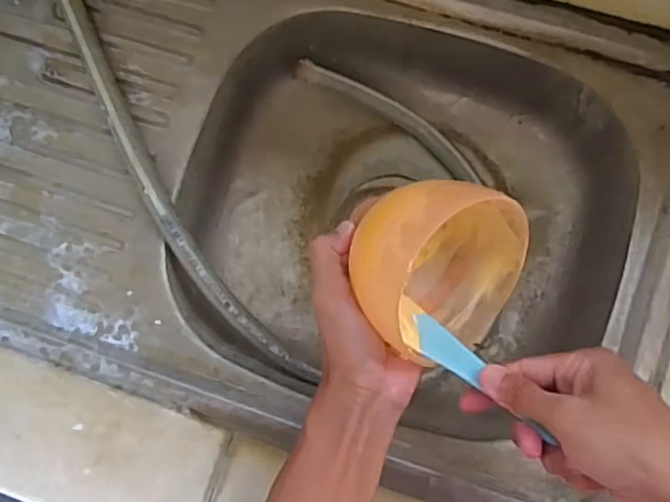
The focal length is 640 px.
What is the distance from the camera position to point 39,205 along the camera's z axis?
52.0 centimetres

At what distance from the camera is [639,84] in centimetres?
52.4

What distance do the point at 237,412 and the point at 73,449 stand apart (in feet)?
0.435

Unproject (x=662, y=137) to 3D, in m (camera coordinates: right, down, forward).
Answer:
(0.259, -0.090, 0.515)

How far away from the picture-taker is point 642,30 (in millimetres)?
523

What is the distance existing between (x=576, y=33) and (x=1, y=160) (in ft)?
1.598

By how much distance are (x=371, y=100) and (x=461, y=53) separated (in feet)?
0.298

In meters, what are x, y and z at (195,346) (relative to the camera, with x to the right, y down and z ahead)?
(-0.111, 0.075, 0.504)

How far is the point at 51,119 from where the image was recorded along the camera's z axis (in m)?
0.531

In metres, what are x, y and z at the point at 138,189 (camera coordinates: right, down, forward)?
(-0.159, -0.050, 0.510)

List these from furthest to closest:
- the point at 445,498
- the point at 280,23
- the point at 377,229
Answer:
the point at 280,23
the point at 445,498
the point at 377,229

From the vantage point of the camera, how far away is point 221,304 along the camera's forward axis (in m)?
0.510

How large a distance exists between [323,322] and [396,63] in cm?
31.2

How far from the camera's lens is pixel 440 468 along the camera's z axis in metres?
0.481

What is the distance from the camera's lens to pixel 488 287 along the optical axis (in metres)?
0.440

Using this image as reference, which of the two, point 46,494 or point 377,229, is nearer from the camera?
point 377,229

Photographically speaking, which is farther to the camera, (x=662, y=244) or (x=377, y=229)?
(x=662, y=244)

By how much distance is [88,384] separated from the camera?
49.4 cm

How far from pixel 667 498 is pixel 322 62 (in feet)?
1.507

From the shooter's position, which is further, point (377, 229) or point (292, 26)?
point (292, 26)

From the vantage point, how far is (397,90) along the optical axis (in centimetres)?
62.6

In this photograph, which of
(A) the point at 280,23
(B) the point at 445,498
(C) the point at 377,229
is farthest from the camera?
(A) the point at 280,23

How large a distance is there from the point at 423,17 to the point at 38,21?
33.0 cm
